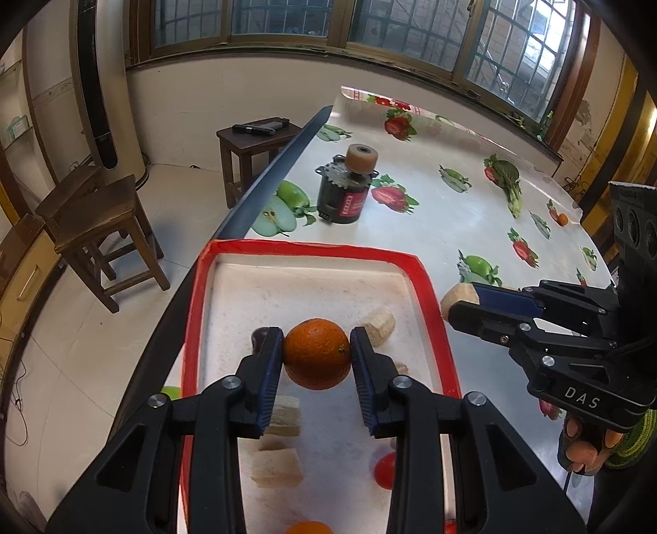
The camera sees the spot at (278,292) at a depth of nine inches.
The camera sees the spot at (355,281) at a depth of ten inches.
The camera sees the spot at (128,393) at a depth of six inches.
The camera sees the spot at (309,180) at a depth of thirteen inches.
The camera sees the spot at (182,102) at a depth of forty-seven inches.
The camera sees the spot at (273,267) at a depth of nine inches.
